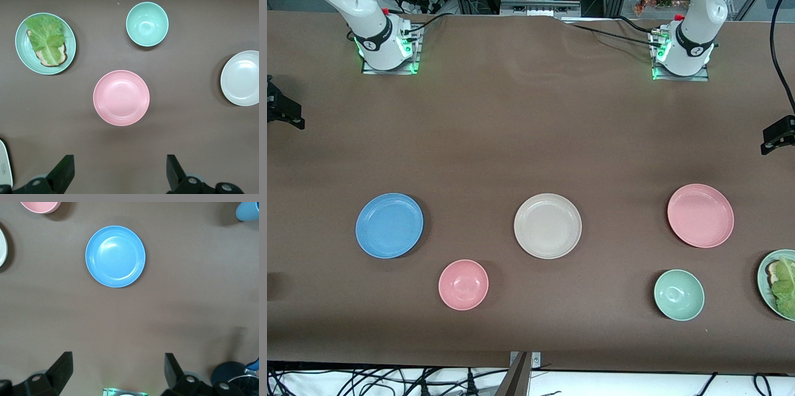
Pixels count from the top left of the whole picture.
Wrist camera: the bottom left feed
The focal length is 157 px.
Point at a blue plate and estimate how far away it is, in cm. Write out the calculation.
Location: (115, 256)
Endpoints: (115, 225), (115, 287)
Apparent size = 287 - 225 = 62 px
Actual size ~ 20.2 cm
Depth = focal length * actual size / apparent size = 157 * 20.2 / 62 = 51.2 cm
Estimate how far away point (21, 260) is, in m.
0.557
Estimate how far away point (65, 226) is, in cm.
52.3
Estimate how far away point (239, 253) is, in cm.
51.9
